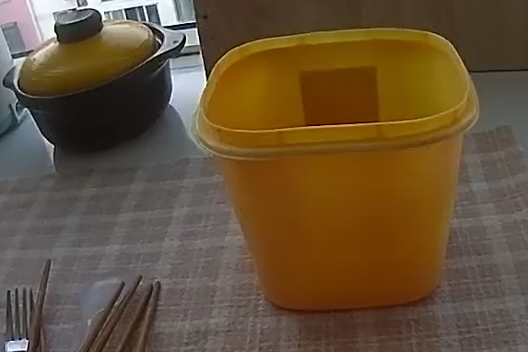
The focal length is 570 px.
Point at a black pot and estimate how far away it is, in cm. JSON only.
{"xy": [113, 111], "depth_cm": 50.7}
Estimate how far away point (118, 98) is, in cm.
49.8
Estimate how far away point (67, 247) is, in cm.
43.0
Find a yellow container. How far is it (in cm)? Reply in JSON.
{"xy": [334, 136], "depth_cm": 25.6}
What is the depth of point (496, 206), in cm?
41.0
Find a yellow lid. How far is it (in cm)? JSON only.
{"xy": [88, 53], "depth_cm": 49.5}
